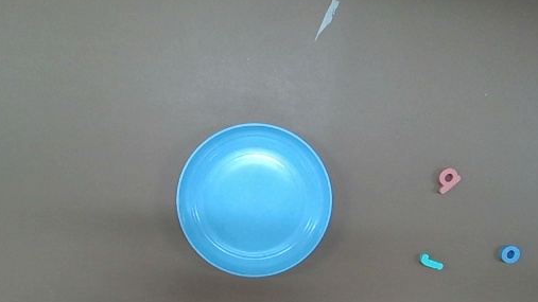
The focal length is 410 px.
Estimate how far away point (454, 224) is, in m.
0.55
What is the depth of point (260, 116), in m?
0.53
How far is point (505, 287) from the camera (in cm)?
56.9
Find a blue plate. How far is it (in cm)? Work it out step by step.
Position in the image: (255, 191)
Opposite edges: (177, 199), (331, 199)
Span in the image = 331 - 177 = 154 px
Actual span ≈ 19.6 cm
Depth = focal length · actual span / span in the image = 410 · 19.6 / 154 = 52.2 cm
